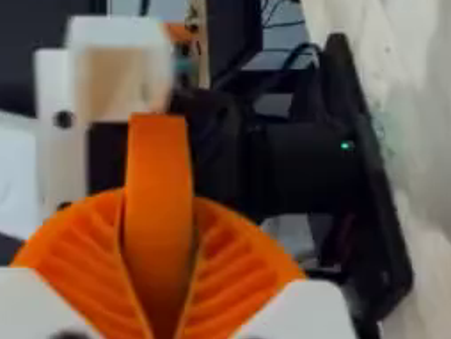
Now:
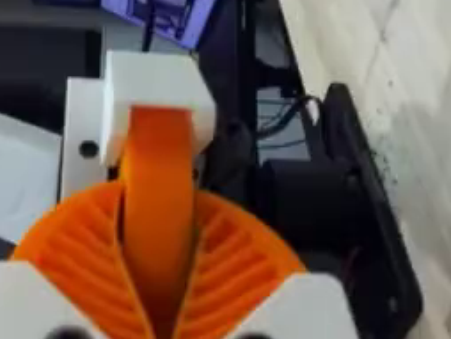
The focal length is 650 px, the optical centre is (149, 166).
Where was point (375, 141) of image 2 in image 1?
[372, 104]
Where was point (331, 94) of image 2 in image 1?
[330, 46]
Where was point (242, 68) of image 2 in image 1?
out of view
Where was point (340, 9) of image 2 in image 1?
out of view
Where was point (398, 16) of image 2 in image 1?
out of view
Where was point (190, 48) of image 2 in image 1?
out of view
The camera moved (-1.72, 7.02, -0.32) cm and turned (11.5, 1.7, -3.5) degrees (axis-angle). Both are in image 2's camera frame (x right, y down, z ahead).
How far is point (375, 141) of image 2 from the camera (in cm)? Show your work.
Same point in image 1: (372, 104)
Lens distortion: small
With the camera's turn undone = (372, 104) rotated by (-11.5, -1.7, 3.5) degrees = (351, 248)
Parallax in y = 248 - 141 = 107 px
Pixels from centre = 248 - 166 = 82 px
Depth = (focal length * move down - pixels from centre * move ahead) / parallax = (650 * 7.02 - 82 * (-0.32)) / 107 = (4563 - (-26.24)) / 107 = 4589.24 / 107 = 42.9 cm
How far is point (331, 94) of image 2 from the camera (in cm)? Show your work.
Same point in image 1: (330, 46)
Lens distortion: small
With the camera's turn undone = (330, 46) rotated by (-11.5, -1.7, 3.5) degrees = (310, 189)
Parallax in y = 189 - 94 = 95 px
Pixels from centre = 189 - 166 = 23 px
Depth = (focal length * move down - pixels from centre * move ahead) / parallax = (650 * 7.02 - 23 * (-0.32)) / 95 = (4563 - (-7.36)) / 95 = 4570.36 / 95 = 48.1 cm
